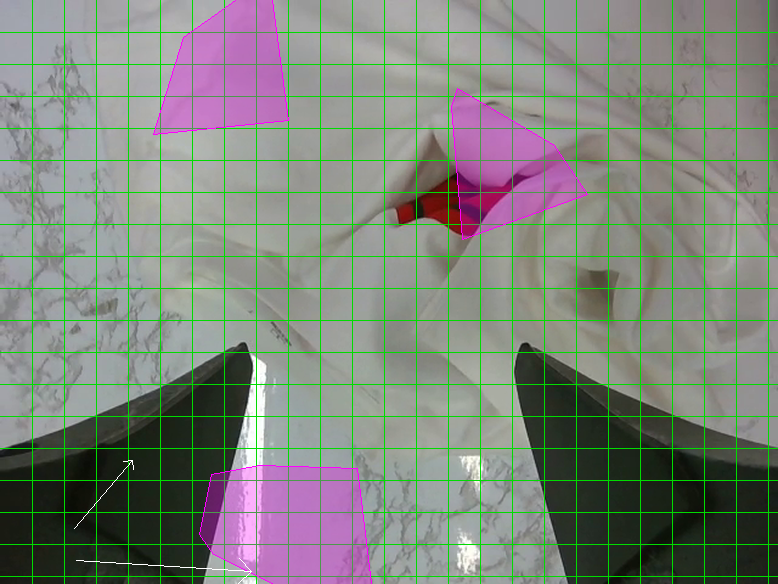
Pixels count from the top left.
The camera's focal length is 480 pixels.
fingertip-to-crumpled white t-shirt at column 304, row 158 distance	204 millimeters
